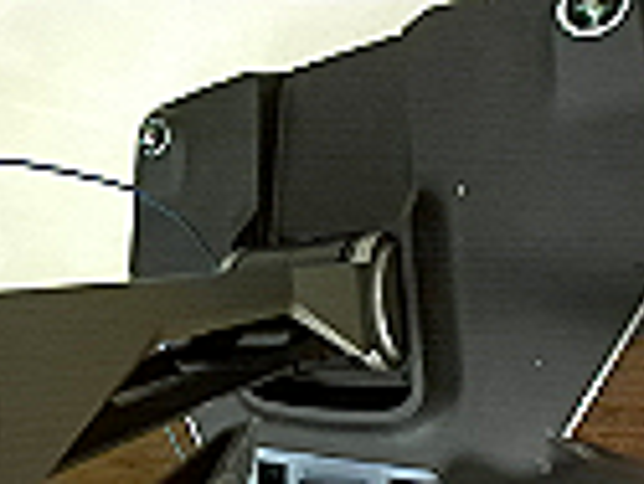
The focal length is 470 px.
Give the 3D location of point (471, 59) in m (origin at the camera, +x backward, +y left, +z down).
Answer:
(-0.440, -0.142, -0.175)

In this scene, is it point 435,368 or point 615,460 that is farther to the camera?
point 435,368

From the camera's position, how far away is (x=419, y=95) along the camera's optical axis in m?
0.459

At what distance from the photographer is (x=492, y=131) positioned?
425 mm

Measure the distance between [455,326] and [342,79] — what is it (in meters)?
0.332

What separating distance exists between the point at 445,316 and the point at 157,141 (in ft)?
1.507

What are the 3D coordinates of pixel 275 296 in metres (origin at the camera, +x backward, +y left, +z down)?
(-0.304, 0.030, 0.035)

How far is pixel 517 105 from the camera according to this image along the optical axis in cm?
41.8

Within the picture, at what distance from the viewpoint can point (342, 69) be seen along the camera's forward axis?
577mm

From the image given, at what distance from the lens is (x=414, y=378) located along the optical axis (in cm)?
40.8

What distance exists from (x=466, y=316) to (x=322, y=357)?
14.3 centimetres

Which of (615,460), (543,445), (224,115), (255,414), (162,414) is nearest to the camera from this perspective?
(615,460)

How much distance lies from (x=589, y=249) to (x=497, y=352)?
4.51 inches

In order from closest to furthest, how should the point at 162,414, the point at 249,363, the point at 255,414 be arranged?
the point at 162,414
the point at 249,363
the point at 255,414

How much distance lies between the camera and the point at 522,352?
38.8 centimetres

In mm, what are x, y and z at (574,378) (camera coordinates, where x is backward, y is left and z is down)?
(-369, -203, 110)

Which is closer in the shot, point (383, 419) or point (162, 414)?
point (162, 414)

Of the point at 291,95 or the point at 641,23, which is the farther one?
the point at 291,95

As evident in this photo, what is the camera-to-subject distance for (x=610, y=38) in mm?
387

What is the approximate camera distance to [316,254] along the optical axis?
406 mm

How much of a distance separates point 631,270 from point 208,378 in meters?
0.326

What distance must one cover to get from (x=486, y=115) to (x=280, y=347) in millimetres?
281

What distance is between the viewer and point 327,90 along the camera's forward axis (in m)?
0.583
